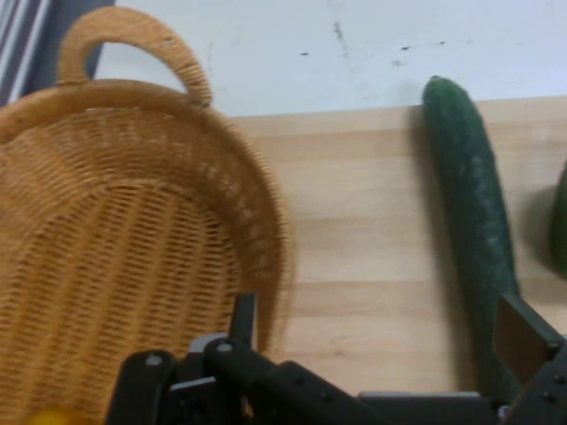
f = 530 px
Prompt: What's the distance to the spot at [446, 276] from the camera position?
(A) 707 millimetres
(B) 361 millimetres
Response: (B) 361 millimetres

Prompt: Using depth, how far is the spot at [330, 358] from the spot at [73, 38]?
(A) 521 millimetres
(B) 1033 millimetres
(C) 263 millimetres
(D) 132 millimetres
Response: (C) 263 millimetres

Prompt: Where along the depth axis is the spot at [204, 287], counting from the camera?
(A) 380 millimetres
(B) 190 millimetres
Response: (A) 380 millimetres

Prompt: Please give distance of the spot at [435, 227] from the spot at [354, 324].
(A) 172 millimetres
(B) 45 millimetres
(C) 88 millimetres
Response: (C) 88 millimetres

